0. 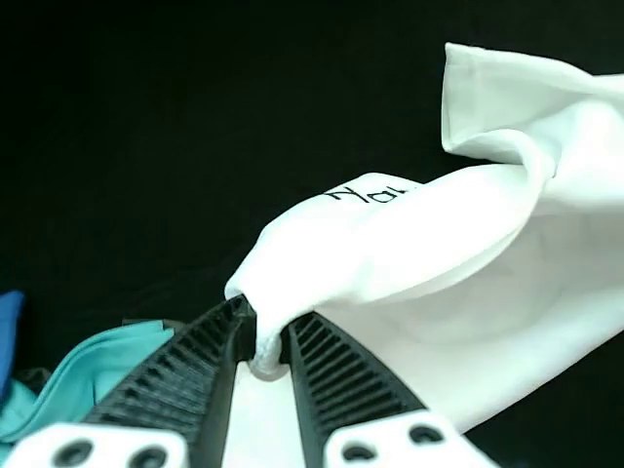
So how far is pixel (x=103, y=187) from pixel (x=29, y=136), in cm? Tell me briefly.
~8.0cm
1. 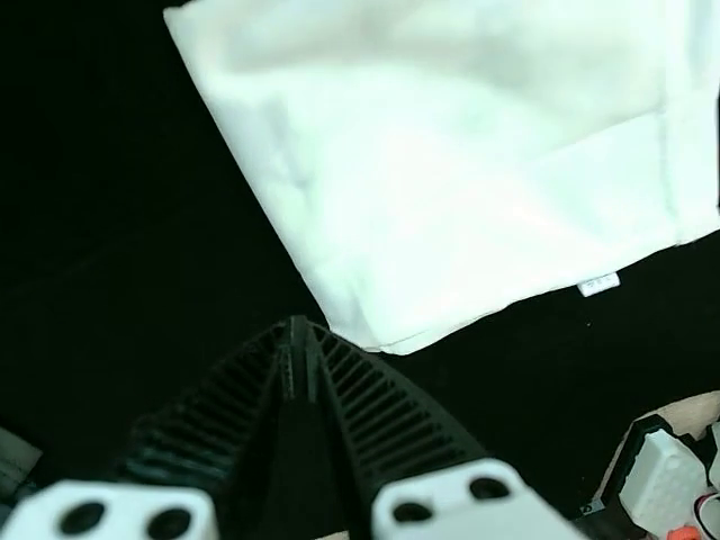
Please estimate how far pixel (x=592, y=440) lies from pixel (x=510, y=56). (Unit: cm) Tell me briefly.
Around 21.1cm.
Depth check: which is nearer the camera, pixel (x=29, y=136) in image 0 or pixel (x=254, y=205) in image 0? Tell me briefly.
The closer one is pixel (x=254, y=205) in image 0.
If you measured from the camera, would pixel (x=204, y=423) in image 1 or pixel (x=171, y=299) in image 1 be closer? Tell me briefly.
Pixel (x=204, y=423) in image 1, I think.
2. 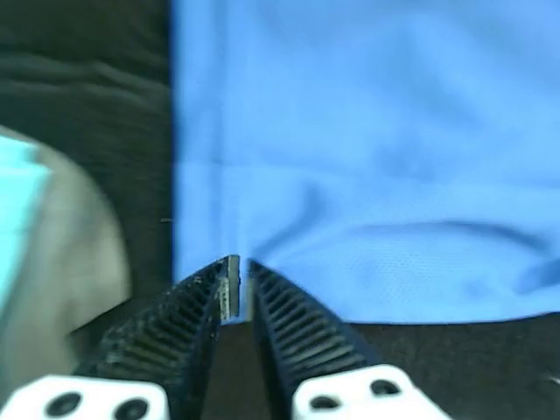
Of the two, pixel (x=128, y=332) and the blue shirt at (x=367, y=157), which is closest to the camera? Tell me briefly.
Going with pixel (x=128, y=332).
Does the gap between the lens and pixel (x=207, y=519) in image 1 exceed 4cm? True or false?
true
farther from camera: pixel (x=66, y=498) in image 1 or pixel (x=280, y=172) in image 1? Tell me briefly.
The farther one is pixel (x=280, y=172) in image 1.
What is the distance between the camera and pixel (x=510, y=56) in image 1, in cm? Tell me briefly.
The camera is 20.0cm from pixel (x=510, y=56) in image 1.
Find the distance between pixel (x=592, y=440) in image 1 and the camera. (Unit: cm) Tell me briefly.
Estimated at 28.5cm.
